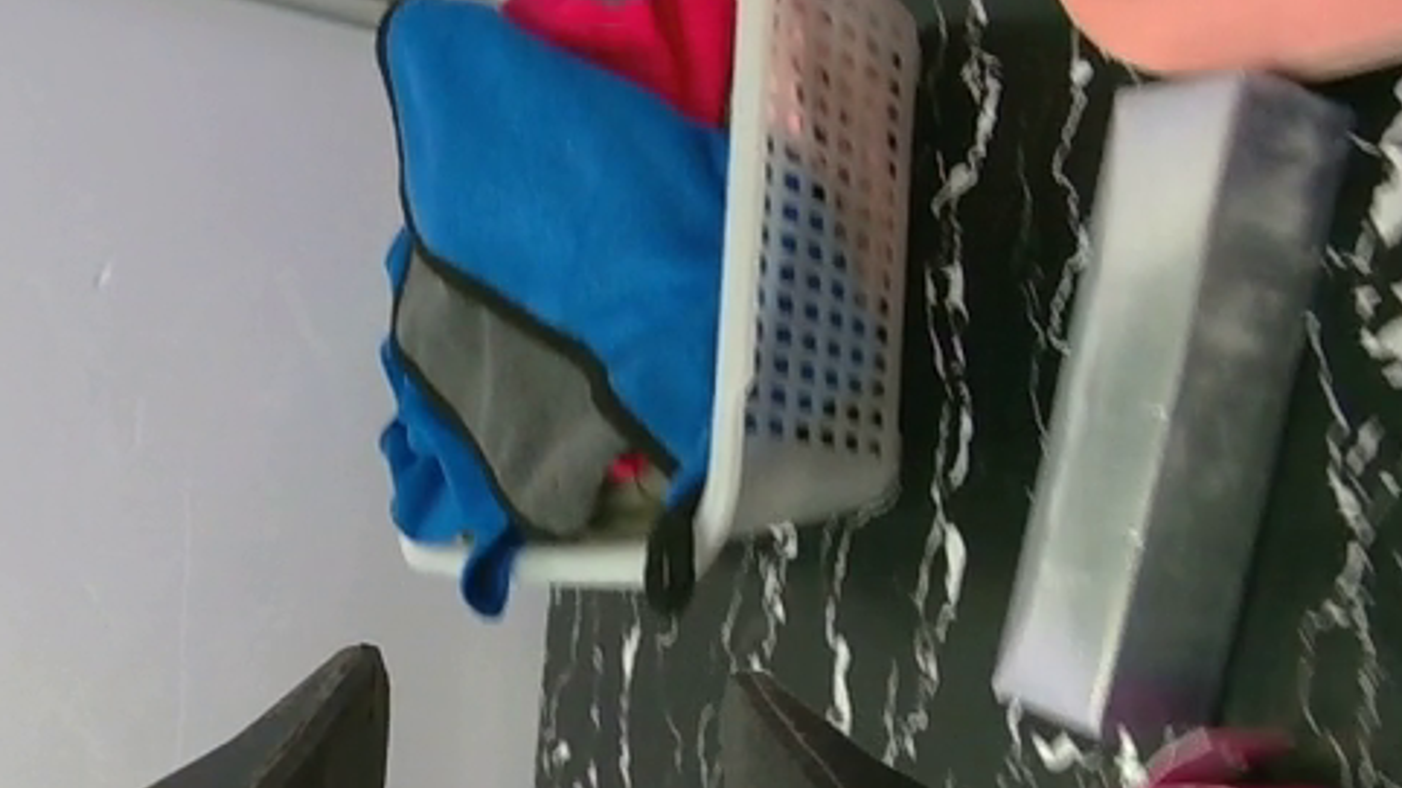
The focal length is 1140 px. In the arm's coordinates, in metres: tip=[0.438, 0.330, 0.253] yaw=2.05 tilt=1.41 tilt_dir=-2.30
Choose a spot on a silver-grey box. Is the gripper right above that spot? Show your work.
Silver-grey box: at (1220, 178)
Going straight down, the gripper lands: right of the picture
Offset right in the picture ≈ -0.014 m
Offset up in the picture ≈ 0.142 m
Picture right, in the arm's axes = (cos(yaw), sin(yaw)) = (cos(2.05), sin(2.05)) = (-0.461, 0.887)
Picture up, in the arm's axes = (-sin(yaw), cos(yaw)) = (-0.887, -0.461)
Move = offset right × picture right + offset up × picture up = -0.014 × (-0.461, 0.887) + 0.142 × (-0.887, -0.461) = (-0.119, -0.078) m
New position = tip + move = (0.438, 0.330) + (-0.119, -0.078) = (0.319, 0.252) m
Length of the move = √((-0.119)² + (-0.078)²) = 0.142 m
Lined up (within 0.02 m)? 0.142 ≥ 0.02, so no
